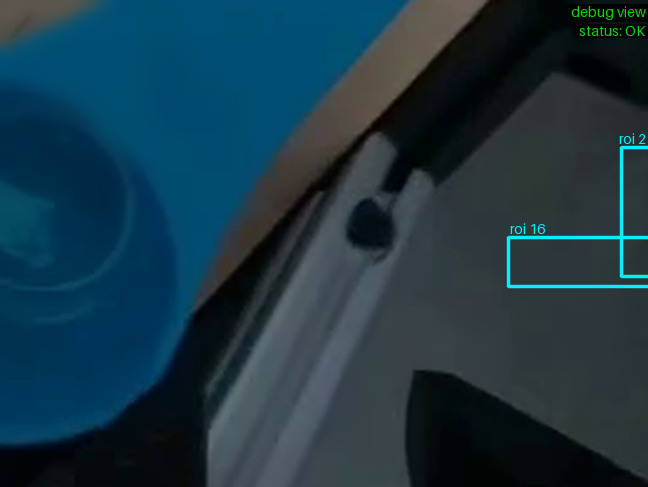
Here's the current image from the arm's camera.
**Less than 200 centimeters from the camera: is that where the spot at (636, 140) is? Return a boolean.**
True

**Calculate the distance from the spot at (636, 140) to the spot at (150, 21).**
63.3 centimeters

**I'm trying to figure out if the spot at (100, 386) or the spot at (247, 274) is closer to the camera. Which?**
The spot at (100, 386)

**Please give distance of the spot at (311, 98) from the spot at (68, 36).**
4.1 centimeters

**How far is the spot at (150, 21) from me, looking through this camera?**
12.9 centimeters

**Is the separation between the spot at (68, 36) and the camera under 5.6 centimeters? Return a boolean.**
False

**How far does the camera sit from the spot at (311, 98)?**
13.8 centimeters

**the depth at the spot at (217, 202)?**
13.8 centimeters

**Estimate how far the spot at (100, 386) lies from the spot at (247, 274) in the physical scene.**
4.3 centimeters

